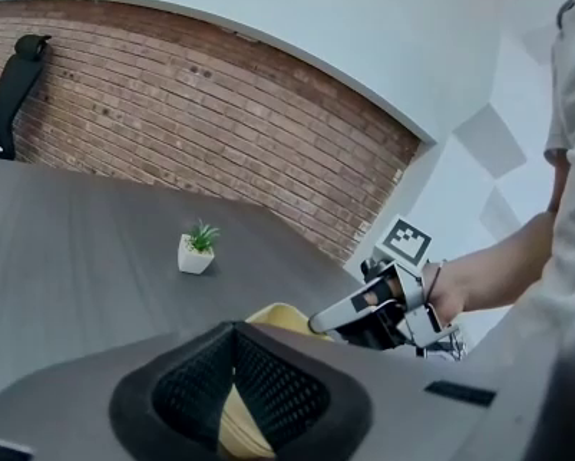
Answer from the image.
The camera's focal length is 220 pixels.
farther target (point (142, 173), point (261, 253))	point (142, 173)
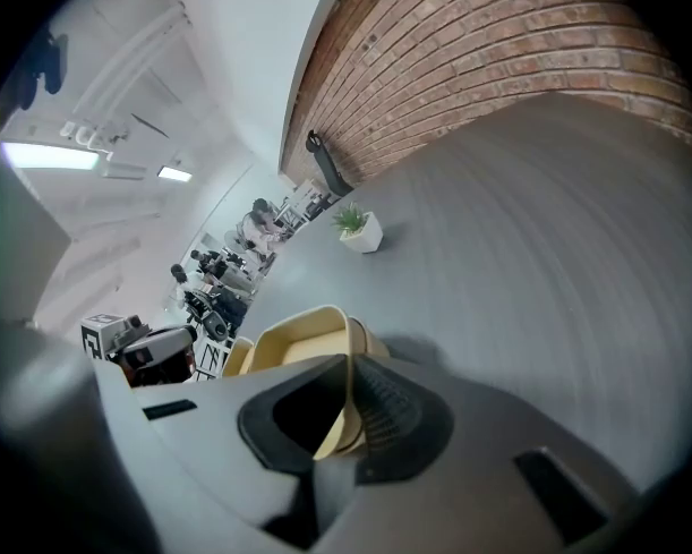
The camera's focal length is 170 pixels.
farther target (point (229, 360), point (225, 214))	point (225, 214)
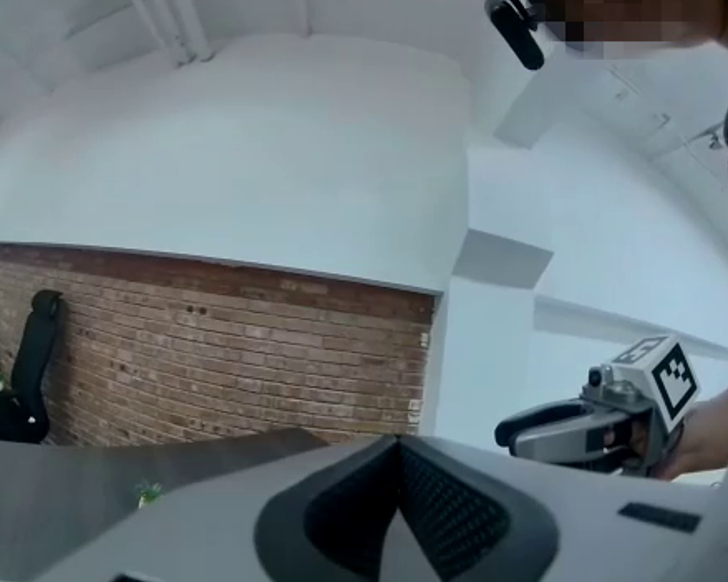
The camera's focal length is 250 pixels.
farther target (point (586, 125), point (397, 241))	point (586, 125)
